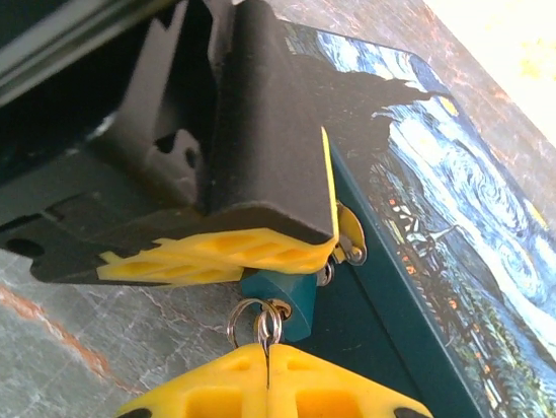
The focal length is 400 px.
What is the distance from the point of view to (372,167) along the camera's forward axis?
0.147 m

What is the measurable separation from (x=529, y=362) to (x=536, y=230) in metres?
0.077

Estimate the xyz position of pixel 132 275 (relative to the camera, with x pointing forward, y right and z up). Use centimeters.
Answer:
(8.7, -3.3, -1.5)

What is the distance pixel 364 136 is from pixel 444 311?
0.071 meters

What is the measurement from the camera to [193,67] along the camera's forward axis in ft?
0.228

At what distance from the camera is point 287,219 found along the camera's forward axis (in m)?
0.066

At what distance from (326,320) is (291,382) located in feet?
0.222

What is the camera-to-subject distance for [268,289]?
10.3 cm

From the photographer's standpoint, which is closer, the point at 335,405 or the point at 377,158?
the point at 335,405

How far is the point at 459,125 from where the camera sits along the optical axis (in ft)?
0.662

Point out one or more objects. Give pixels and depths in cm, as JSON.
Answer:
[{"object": "key", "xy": [286, 298], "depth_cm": 10.3}, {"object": "box", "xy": [449, 230], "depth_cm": 14.9}]

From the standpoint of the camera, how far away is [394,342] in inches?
4.71

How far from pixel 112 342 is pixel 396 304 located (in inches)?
4.22

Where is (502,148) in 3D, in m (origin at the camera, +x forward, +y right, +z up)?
(0.391, 0.221, 0.059)

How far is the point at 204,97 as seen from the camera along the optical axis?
0.070 m

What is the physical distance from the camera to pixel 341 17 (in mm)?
374

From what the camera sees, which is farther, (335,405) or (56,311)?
(56,311)

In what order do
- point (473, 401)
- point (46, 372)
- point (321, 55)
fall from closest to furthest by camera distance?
point (473, 401)
point (46, 372)
point (321, 55)
